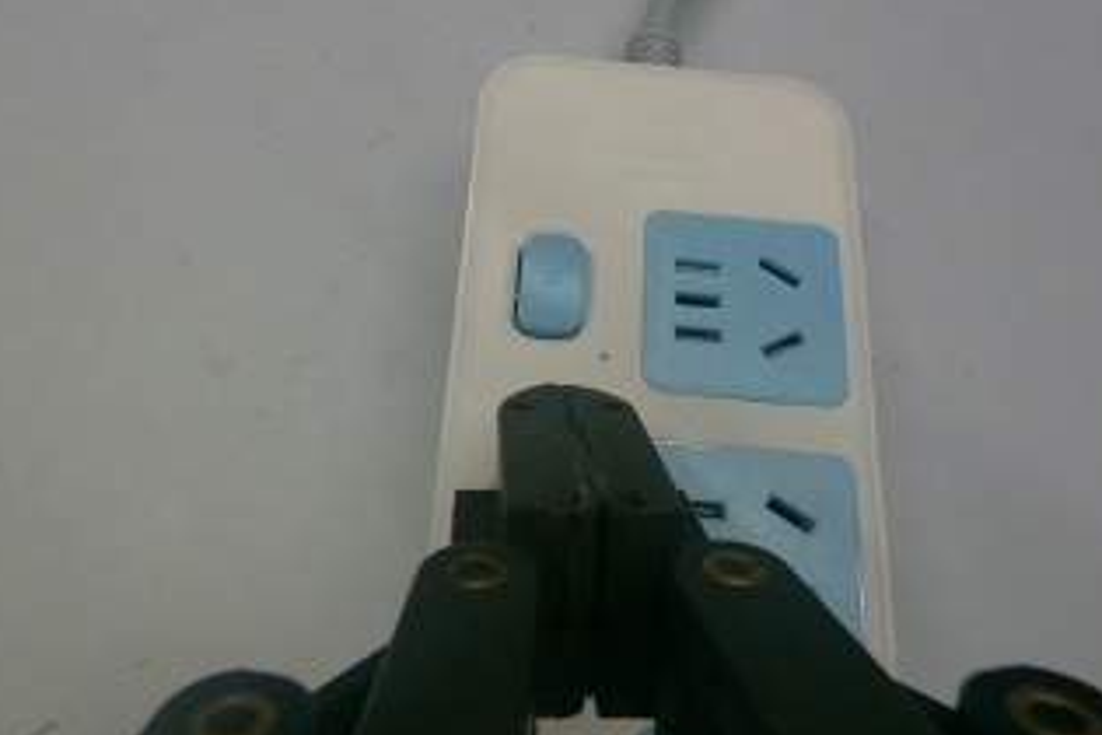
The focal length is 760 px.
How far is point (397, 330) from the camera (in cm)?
15.6
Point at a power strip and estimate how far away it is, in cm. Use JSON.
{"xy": [659, 288], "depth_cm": 12.8}
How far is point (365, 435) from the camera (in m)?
0.149
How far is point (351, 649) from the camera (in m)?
0.136
